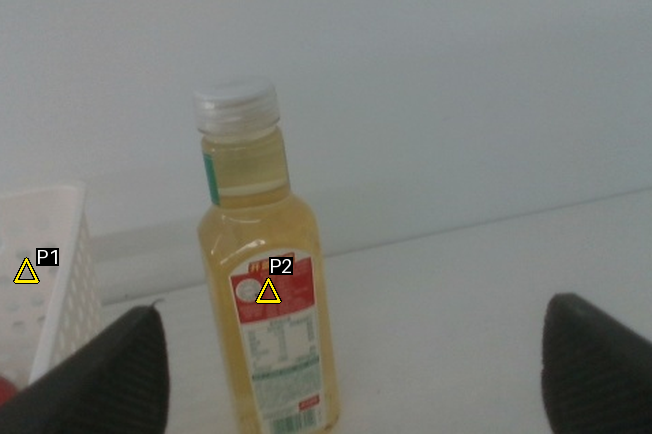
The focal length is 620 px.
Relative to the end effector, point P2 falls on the left.
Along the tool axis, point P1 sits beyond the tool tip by 240 mm.
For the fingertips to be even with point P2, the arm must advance 165 mm.
